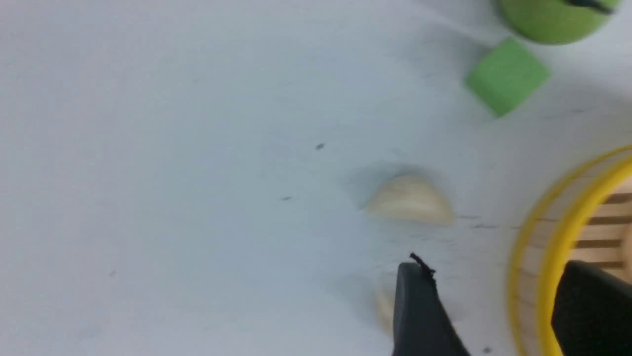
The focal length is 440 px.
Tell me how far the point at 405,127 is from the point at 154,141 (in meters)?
0.185

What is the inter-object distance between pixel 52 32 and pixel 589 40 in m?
0.394

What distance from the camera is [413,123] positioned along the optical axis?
31.3 centimetres

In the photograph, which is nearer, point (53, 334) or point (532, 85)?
point (532, 85)

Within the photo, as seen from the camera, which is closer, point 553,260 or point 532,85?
point 553,260

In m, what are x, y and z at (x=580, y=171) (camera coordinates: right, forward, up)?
(0.169, 0.288, 0.008)

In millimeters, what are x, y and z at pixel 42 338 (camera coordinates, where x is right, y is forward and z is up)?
(-206, 334, -115)

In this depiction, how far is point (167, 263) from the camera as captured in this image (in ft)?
1.071

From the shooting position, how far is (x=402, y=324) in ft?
0.298

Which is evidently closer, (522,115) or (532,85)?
(532,85)

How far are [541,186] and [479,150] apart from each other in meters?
0.047

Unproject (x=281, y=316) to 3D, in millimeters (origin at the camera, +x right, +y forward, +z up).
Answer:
(-26, 316, -94)

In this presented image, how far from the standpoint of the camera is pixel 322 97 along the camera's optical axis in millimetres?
322

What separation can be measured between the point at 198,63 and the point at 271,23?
2.43 inches

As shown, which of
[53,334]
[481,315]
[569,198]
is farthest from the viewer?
[53,334]

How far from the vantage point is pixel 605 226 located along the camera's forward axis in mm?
265

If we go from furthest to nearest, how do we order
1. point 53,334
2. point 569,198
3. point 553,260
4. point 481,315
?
1. point 53,334
2. point 481,315
3. point 569,198
4. point 553,260

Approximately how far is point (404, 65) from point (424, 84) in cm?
2.0

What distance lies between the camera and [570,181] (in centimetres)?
28.8

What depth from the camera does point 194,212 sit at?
12.86 inches

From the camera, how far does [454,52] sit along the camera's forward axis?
0.313 meters

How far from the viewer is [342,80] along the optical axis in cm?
32.1

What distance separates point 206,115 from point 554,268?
0.246 metres
